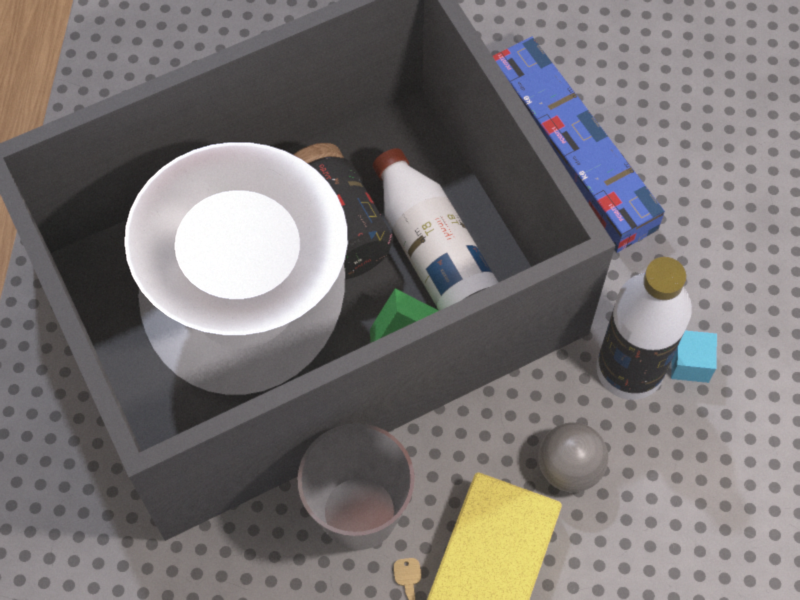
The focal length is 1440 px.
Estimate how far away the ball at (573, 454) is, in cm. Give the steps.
Physical span ~ 5.5 cm
Edges: (573, 422), (573, 491)
Apparent span = 491 - 422 = 69 px
Depth = focal length * physical span / apparent span = 1440 * 5.5 / 69 = 114.8 cm
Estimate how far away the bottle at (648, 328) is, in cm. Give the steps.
Physical span ~ 5.5 cm
Edges: (612, 314), (679, 340)
Apparent span = sqrt((679 - 612)**2 + (340 - 314)**2) = 72 px
Depth = focal length * physical span / apparent span = 1440 * 5.5 / 72 = 110.0 cm
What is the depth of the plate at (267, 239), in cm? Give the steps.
Physical span ~ 17.4 cm
Edges: (126, 239), (346, 239)
Apparent span = 346 - 126 = 220 px
Depth = focal length * physical span / apparent span = 1440 * 17.4 / 220 = 113.9 cm
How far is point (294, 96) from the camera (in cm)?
125.2
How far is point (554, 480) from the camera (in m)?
1.16
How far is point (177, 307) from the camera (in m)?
1.11
